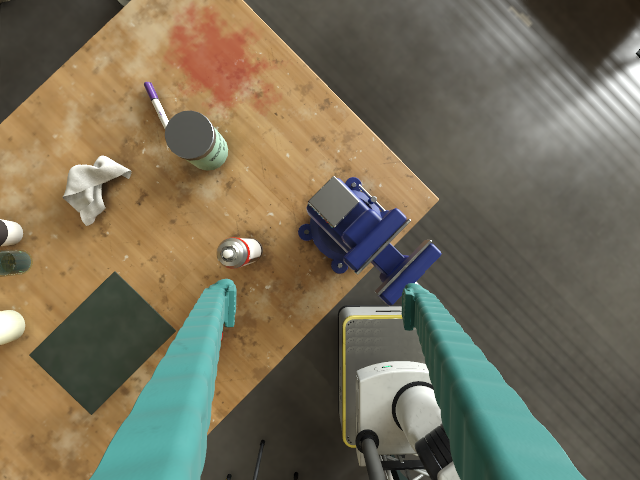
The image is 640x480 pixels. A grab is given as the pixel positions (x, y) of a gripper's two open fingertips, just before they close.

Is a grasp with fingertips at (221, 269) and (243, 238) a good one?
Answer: Yes

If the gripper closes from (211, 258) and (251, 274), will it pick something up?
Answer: No

